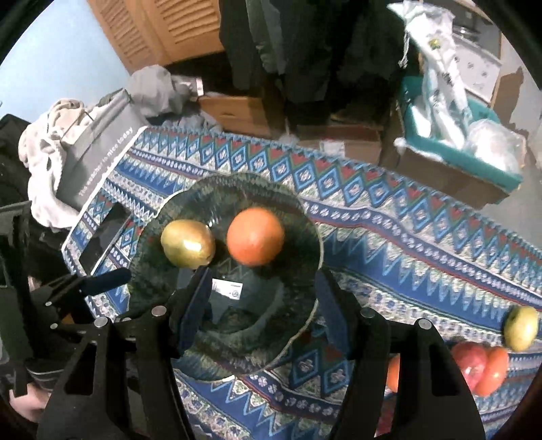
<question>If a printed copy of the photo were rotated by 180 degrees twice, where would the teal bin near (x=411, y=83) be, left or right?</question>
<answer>right</answer>
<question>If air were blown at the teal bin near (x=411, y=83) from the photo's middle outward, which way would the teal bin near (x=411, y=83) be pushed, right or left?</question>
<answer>right</answer>
